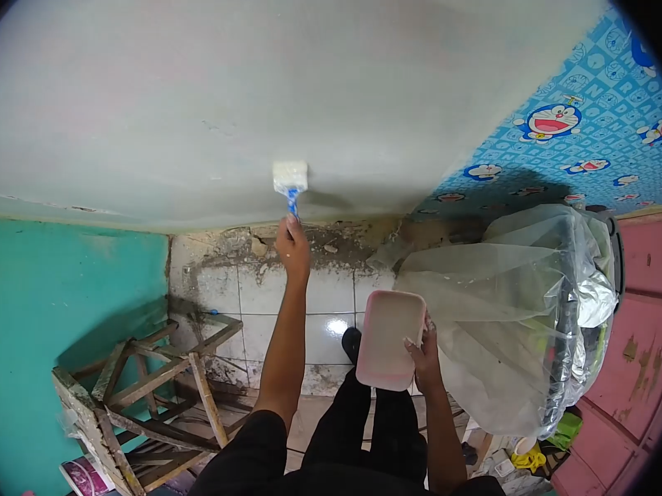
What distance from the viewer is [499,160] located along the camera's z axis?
15.24 inches

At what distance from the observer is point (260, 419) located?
1.044 ft

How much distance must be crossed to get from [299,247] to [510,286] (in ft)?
1.299

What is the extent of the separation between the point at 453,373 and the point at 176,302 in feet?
4.993

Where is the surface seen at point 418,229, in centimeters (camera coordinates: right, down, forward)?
(42.4, -9.1, 118.8)

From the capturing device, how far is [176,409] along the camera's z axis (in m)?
1.122

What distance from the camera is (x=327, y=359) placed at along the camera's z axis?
1.236 metres

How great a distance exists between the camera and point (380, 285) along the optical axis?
1.219 metres

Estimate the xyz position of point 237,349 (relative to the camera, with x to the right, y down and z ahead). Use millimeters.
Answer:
(-518, 570, 1282)

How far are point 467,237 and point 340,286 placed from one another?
26.24 inches

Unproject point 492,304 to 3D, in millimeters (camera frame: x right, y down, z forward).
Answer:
(297, 99, 388)

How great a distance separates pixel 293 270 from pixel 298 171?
19.0cm

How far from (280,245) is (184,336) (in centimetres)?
132.0

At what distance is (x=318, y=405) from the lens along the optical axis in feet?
3.968

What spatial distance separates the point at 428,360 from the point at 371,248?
2.780ft

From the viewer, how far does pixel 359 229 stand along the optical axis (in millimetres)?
1238

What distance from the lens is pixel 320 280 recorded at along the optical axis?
1264 millimetres

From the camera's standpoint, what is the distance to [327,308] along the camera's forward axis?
4.125ft
